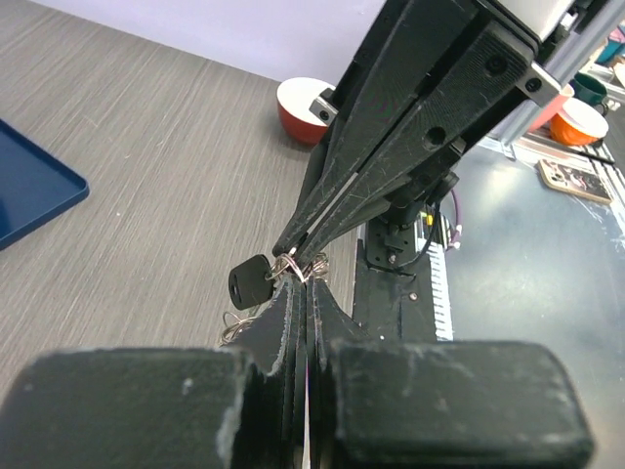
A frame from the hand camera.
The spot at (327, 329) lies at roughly 90 mm from the camera.
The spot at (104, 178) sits 464 mm from the camera.
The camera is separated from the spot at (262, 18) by 648 mm.
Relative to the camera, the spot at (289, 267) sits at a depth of 163 mm.
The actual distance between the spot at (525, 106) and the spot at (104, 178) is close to 727 mm.
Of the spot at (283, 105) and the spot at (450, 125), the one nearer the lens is the spot at (450, 125).
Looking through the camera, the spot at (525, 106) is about 719 mm away.
